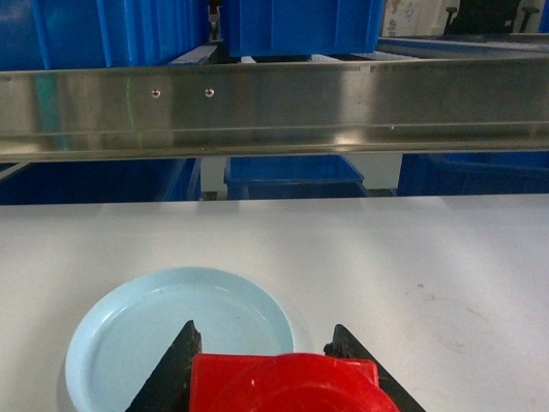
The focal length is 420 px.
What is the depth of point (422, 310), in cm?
39.3
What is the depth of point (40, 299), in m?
0.413
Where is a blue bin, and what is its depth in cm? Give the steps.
Location: (270, 20)
Opposite edges: (221, 20), (380, 20)
Size in the image = 380 - 221 = 159 px
True size ≈ 31.8 cm
Distance from the camera = focal length · true size / size in the image = 420 · 31.8 / 159 = 84.0 cm
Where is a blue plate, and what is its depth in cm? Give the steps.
Location: (127, 331)
Opposite edges: (66, 380), (265, 292)
Size in the image = √((265 - 66)² + (380 - 292)²) = 218 px
True size ≈ 18.4 cm
Distance from the camera = focal length · true size / size in the image = 420 · 18.4 / 218 = 35.4 cm
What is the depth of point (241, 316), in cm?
38.4
